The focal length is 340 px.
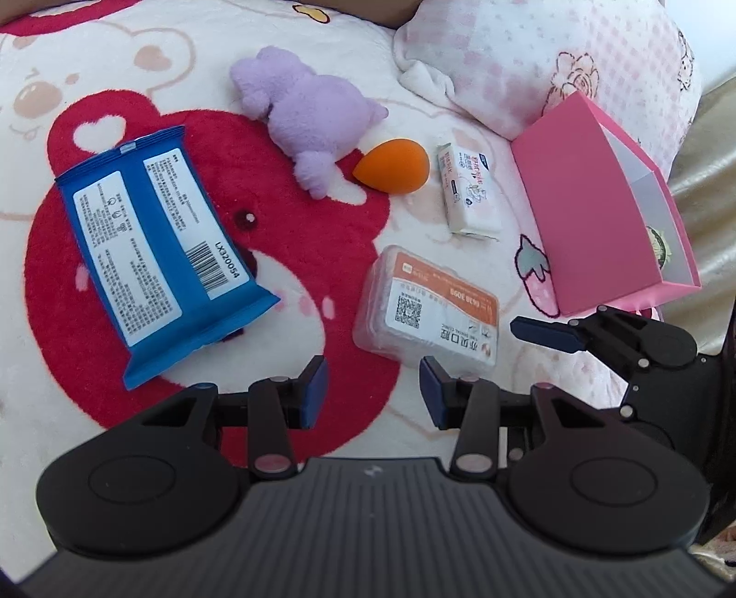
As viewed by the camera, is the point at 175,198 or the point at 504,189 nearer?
the point at 175,198

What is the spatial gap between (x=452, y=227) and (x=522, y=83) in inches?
7.58

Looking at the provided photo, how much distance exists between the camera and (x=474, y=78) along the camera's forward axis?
0.924 ft

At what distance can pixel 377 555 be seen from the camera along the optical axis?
39 millimetres

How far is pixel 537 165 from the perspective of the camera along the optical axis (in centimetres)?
31.4

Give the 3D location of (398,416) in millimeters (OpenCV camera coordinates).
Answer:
(16, 77, 190)

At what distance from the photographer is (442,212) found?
0.870 feet

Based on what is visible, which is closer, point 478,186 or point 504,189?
point 478,186

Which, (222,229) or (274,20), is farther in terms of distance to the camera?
(274,20)

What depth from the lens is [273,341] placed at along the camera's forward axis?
0.172 m

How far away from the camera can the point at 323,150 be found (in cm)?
19.6

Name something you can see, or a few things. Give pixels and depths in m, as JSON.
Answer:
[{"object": "blanket", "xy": [437, 60], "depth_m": 0.281}]

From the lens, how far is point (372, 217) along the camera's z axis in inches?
9.03

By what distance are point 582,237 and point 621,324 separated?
0.370ft

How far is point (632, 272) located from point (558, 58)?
256mm

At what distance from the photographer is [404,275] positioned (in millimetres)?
188

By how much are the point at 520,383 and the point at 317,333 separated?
0.533ft

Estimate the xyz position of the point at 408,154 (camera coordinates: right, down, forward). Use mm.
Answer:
(25, -88, 223)
